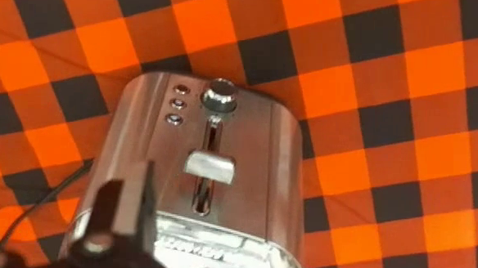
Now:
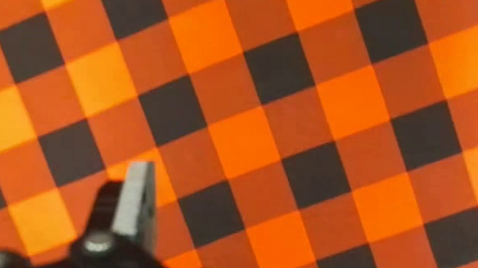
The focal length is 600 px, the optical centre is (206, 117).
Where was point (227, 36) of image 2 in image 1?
out of view
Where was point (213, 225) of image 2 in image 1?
out of view
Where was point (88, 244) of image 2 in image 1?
on the gripper
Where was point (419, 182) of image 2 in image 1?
out of view
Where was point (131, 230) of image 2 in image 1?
on the gripper
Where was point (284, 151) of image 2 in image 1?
out of view
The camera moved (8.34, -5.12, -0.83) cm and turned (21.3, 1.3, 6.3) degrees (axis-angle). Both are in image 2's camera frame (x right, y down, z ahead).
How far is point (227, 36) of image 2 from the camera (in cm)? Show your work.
Same point in image 1: out of view, so can't triangulate
Depth: about 41.7 cm
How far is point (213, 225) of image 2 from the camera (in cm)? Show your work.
Same point in image 1: out of view, so can't triangulate
Depth: about 43.8 cm
